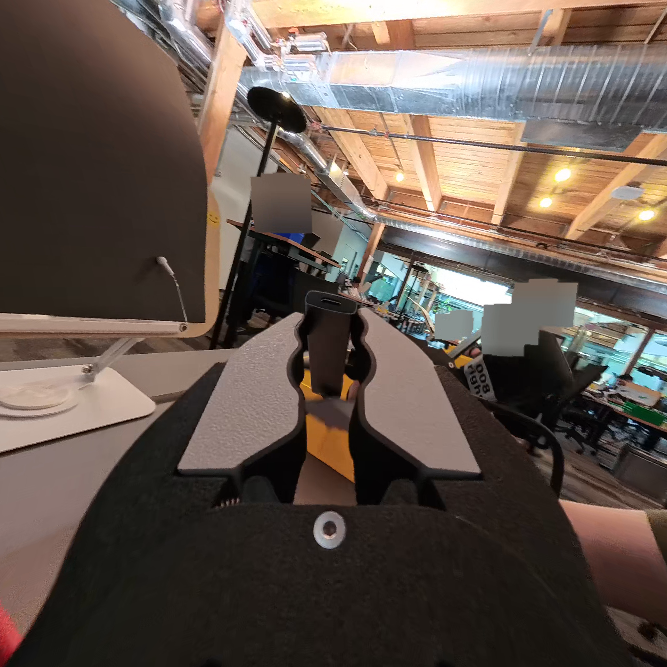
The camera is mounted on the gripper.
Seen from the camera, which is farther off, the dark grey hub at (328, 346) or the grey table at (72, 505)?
grey table
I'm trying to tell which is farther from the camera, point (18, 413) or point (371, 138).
point (371, 138)
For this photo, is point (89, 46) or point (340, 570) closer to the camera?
point (340, 570)
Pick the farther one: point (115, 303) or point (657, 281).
point (657, 281)
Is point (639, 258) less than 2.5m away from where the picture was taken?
No
